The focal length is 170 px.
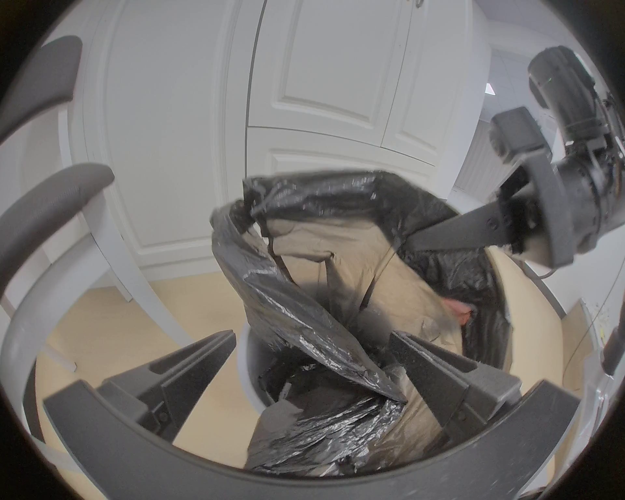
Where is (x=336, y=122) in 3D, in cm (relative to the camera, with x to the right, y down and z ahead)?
(6.4, -33.2, 37.3)

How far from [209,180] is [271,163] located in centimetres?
15.7

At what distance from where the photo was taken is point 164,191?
0.311 meters

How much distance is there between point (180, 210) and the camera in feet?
1.181

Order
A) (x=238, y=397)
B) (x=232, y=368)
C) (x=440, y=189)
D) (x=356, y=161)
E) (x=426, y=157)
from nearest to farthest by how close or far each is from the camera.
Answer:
1. (x=238, y=397)
2. (x=232, y=368)
3. (x=356, y=161)
4. (x=426, y=157)
5. (x=440, y=189)

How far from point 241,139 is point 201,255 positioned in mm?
359

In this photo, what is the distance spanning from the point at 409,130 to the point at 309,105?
378 mm

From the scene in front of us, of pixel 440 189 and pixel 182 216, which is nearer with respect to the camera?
pixel 182 216

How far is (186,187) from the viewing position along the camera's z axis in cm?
33.4

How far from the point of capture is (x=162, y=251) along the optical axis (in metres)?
0.400

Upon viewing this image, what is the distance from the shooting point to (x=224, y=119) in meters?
0.278

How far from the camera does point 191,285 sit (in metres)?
0.479

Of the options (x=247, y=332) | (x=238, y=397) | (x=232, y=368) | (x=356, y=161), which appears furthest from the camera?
(x=356, y=161)

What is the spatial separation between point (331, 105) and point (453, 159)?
2.065m

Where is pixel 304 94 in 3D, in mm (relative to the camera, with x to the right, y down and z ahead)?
(-16, -358, 302)

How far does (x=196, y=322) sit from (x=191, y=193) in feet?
1.141

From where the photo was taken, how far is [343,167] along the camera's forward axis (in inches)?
17.97

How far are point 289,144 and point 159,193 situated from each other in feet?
1.118

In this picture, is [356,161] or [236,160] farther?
[356,161]

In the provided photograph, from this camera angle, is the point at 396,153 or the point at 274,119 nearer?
the point at 274,119

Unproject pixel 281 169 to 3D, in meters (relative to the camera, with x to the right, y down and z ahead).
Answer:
(-0.077, -0.208, 0.407)

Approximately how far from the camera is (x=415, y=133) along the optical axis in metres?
0.469

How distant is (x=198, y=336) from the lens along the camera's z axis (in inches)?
14.44
